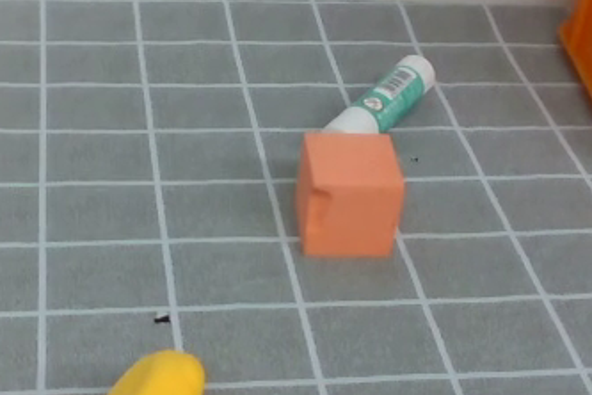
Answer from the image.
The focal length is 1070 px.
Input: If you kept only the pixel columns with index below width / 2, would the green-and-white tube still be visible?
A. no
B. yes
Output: A
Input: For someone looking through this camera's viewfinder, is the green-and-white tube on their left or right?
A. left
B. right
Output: B
